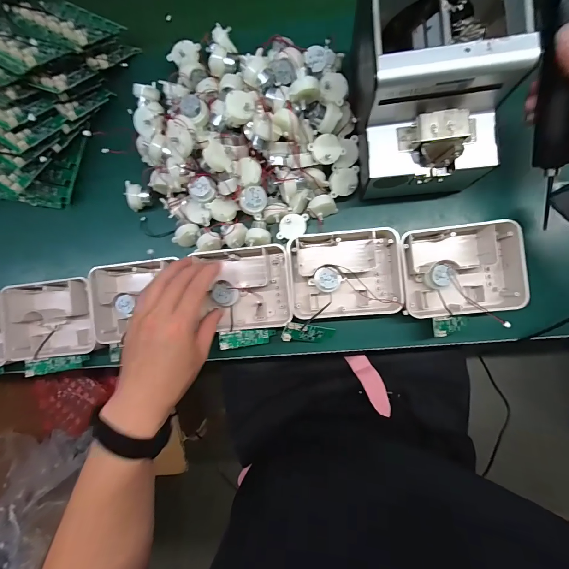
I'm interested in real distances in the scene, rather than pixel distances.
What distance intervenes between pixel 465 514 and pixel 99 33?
67.9 centimetres

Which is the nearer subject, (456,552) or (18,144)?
(456,552)

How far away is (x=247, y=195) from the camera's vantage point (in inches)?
14.18

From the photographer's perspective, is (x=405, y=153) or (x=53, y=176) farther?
(x=53, y=176)

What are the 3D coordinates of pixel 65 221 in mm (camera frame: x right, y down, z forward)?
(-316, -91, 446)

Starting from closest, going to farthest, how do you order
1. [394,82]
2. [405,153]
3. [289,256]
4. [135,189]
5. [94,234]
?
1. [394,82]
2. [405,153]
3. [289,256]
4. [135,189]
5. [94,234]

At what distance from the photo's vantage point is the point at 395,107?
304 mm

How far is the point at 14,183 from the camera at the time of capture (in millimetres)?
386

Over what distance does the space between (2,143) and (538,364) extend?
1.456 m

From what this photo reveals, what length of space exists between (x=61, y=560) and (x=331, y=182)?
18.24 inches

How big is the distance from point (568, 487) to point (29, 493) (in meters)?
1.553

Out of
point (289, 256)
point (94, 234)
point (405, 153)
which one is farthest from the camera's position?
point (94, 234)

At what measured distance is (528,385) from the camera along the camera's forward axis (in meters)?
1.090

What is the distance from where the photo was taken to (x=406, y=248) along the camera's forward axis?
1.157 feet

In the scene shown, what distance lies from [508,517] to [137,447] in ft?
1.101

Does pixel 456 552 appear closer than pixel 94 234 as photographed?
Yes

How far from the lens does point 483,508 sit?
0.924 ft

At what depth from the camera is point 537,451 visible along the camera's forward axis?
3.550ft

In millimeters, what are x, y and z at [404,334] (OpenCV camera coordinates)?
(151, 63, 387)

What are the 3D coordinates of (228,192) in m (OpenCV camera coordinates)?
(-0.067, -0.111, 0.373)

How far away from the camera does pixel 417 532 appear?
30.0 centimetres

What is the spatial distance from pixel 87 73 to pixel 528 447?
62.29 inches

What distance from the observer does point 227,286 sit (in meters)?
0.374
